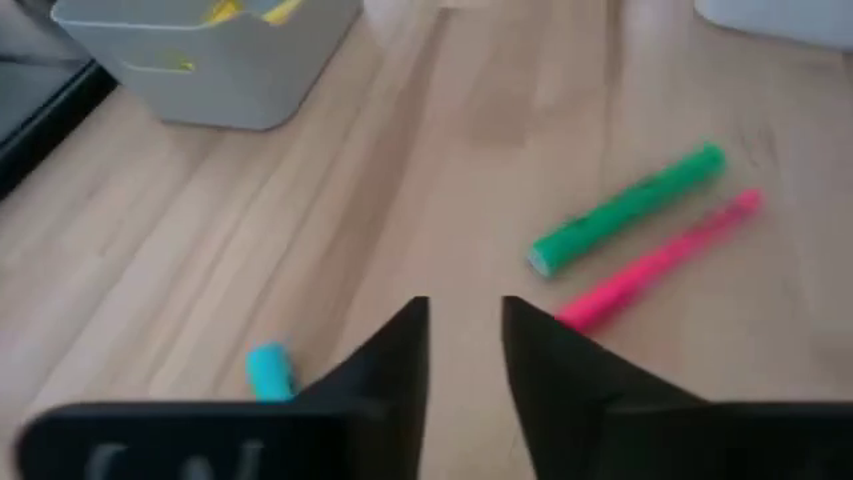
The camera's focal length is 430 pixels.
(1) How far does the pink marker at (620,288) sit from the gripper fingertips? Give it in centimetres.
Solution: 11.5
(2) If you want to line up with the green marker at (588,228), is it a left or a right move?
Solution: right
(3) How deep is the green marker at (588,228) relative to the fingertips, in the gripper's pointing direction? Give it in centimetres.
Solution: 10.3
